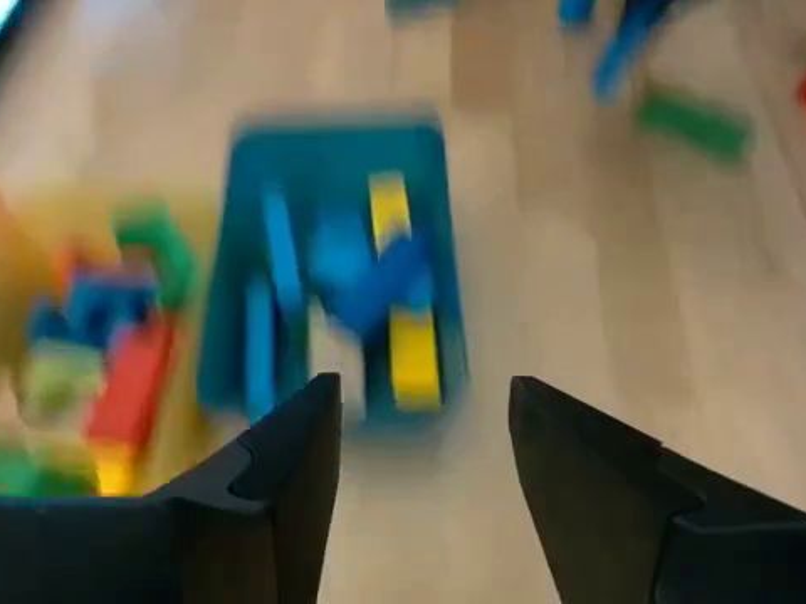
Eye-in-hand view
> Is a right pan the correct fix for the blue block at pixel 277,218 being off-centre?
No.
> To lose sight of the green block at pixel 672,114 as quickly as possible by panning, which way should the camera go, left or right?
Left.
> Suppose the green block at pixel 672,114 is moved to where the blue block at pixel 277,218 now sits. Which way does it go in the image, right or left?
Left.
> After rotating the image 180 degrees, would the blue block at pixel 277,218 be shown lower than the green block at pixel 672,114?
No.
